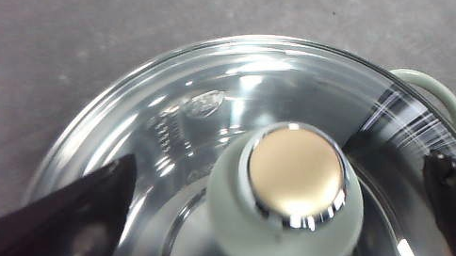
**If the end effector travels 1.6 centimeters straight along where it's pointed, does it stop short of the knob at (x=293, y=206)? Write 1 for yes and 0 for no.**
1

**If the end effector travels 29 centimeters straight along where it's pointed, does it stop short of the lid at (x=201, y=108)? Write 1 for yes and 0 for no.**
0

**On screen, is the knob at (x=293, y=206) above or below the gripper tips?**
below

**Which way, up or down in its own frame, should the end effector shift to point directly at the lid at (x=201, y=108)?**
down

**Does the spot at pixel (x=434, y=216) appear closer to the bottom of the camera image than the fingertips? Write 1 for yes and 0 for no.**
1

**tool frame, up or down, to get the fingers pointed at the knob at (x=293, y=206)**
down

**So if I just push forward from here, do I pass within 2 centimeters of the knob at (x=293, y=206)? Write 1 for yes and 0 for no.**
0

